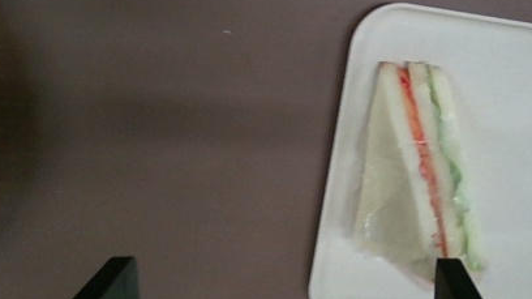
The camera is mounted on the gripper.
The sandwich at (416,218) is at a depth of 12.3 inches.
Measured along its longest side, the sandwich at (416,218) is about 5.7 inches.
